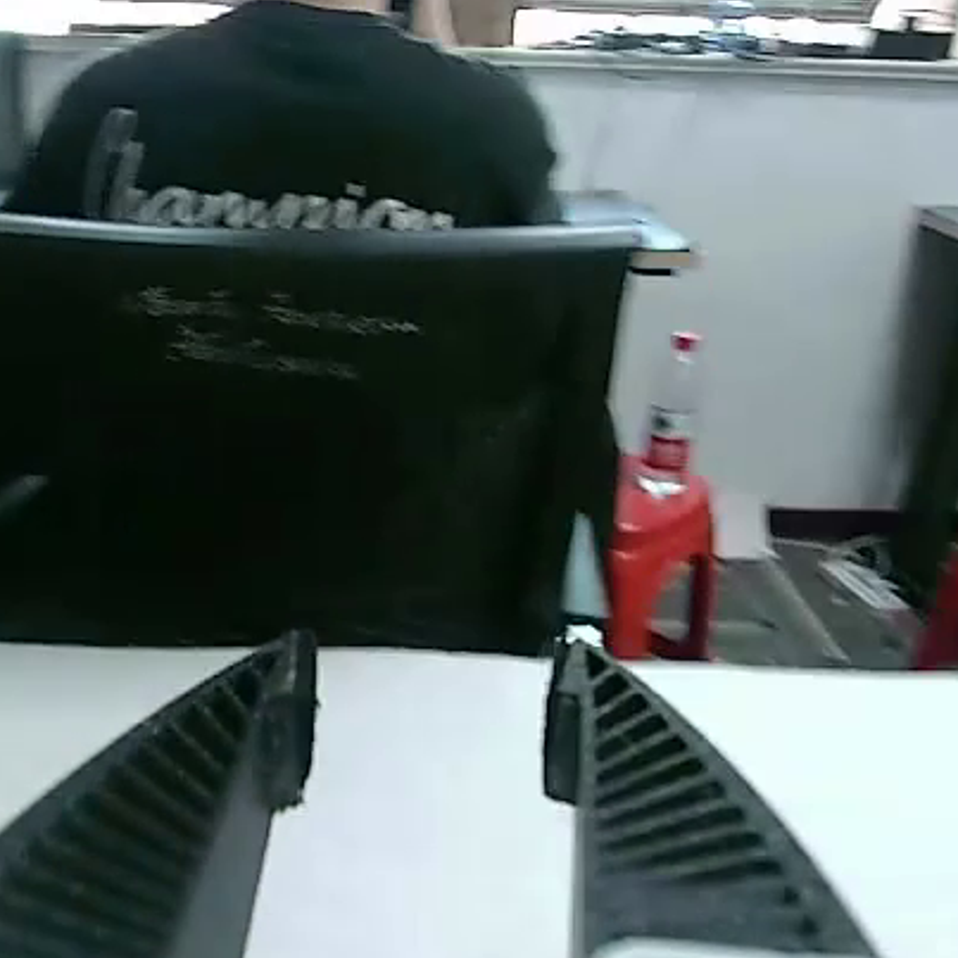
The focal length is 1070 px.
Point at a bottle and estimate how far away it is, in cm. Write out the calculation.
Location: (669, 429)
Opposite edges: (658, 497), (685, 333)
Apparent span = √((685 - 658)² + (497 - 333)²) = 166 px
Real span ≈ 21.4 cm
Distance = focal length · real span / apparent span = 1070 · 21.4 / 166 = 137.9 cm
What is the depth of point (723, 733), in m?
0.449
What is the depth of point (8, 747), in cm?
42.8
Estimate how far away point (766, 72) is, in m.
1.671
